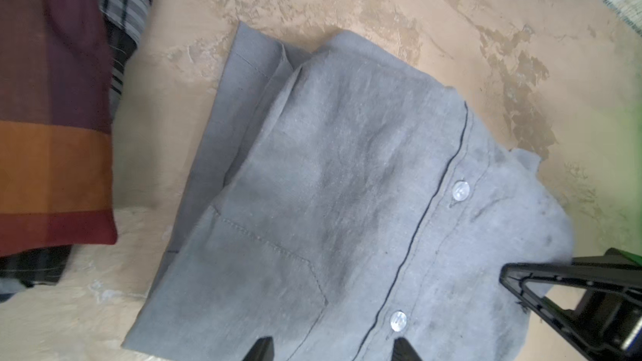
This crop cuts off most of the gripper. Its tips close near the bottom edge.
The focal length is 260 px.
For pointing at the button at column 459, row 191, the required shift in the wrist image is up.
In the gripper's forward direction, the gap from the tips to the checkered cloth at column 34, row 266 measures 0.04m.
Counting only the direction the gripper points, the button at column 459, row 191 is ahead of the jaw tips by 0.09m.
Aligning the TCP with the checkered cloth at column 34, row 266 requires a shift to the left.
